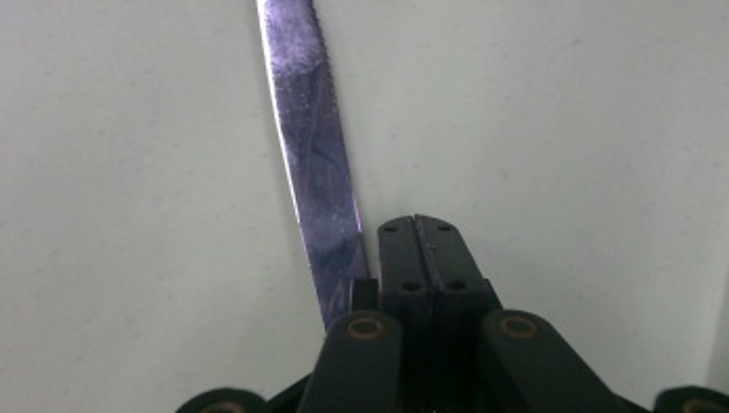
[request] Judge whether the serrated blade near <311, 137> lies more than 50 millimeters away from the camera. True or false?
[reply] true
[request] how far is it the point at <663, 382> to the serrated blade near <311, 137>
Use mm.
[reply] 113
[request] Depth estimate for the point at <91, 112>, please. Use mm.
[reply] 116
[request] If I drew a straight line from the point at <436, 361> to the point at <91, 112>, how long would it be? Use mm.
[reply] 103
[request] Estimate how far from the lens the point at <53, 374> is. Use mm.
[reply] 106
